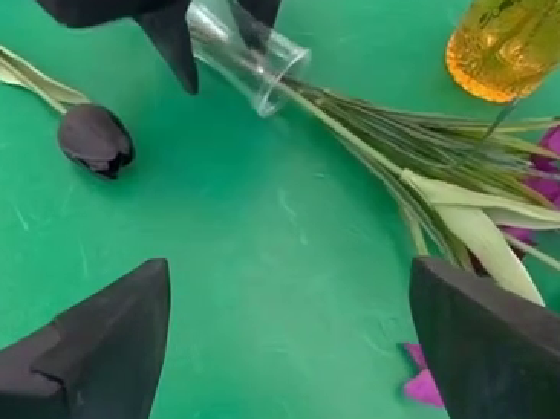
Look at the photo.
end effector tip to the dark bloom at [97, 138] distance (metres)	0.189
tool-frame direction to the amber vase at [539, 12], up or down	up
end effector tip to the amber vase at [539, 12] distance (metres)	0.235
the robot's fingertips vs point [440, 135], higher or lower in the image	lower
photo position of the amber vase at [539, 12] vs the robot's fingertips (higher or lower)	higher
